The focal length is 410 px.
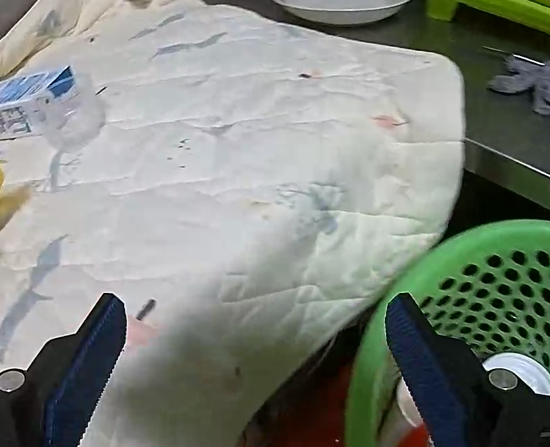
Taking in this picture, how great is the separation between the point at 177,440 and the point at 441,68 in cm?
34.0

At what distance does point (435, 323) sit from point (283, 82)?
239 mm

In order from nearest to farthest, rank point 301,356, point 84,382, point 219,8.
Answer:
point 84,382 → point 301,356 → point 219,8

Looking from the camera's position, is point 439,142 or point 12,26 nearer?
point 439,142

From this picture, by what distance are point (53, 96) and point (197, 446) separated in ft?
1.051

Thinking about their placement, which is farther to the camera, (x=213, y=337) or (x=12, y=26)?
(x=12, y=26)

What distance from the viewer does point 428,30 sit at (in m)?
0.415

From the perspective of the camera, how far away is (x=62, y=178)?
0.291m

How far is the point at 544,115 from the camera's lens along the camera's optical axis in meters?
0.295

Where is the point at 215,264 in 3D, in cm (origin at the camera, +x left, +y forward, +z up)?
(3.4, 23.2, -2.4)

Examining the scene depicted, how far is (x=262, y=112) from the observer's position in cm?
31.4

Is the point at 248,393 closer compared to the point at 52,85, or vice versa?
the point at 248,393

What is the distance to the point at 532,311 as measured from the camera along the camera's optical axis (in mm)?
307

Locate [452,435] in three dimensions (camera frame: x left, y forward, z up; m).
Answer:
(-0.037, 0.070, -0.044)

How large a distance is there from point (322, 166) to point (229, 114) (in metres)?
0.095

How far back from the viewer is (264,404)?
28.9 cm

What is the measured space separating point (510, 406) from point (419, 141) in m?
0.252

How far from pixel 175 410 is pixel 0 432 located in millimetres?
179

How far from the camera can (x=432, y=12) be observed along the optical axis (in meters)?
0.434

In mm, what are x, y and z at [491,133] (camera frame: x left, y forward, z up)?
(-175, 289, 69)

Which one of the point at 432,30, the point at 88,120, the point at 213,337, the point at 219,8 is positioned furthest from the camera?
the point at 219,8

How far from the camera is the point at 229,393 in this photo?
255mm

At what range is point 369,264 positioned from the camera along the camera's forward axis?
12.13 inches
